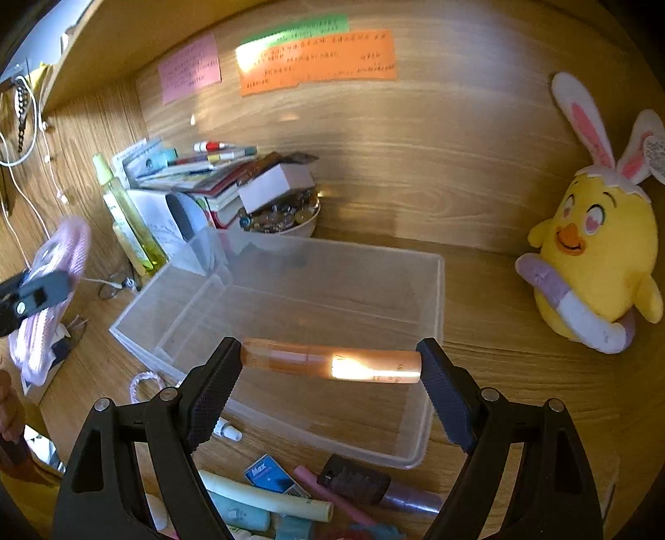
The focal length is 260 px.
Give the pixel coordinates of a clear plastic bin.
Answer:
[432, 291]

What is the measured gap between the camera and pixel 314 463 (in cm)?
15.5

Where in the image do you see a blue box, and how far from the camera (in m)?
[270,477], 0.142 m

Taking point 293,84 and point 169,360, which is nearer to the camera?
point 169,360

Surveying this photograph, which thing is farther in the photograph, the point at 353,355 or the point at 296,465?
the point at 296,465

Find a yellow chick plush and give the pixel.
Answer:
(594,257)

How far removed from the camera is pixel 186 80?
0.894 ft

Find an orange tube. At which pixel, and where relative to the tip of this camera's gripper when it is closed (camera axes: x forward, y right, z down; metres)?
[333,363], offset (-0.023, 0.001, 0.000)

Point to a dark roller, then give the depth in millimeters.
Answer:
(353,482), 123 millimeters

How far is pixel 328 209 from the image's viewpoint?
0.358 m

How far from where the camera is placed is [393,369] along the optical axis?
0.337 feet

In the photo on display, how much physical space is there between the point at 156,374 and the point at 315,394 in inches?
6.87

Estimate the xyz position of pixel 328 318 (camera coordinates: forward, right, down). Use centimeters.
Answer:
(25.7, 0.1, 4.1)

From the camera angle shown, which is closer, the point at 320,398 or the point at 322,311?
the point at 320,398

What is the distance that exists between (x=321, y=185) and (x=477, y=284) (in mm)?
239

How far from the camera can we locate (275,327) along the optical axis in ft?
0.841

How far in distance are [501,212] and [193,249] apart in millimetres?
371

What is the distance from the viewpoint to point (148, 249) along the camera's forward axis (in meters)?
0.316

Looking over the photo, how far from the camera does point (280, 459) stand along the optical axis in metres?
0.158

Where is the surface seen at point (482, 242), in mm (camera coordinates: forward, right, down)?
(300, 209, -47)

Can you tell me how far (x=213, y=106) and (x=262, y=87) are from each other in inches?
3.73

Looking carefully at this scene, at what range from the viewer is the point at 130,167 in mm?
296
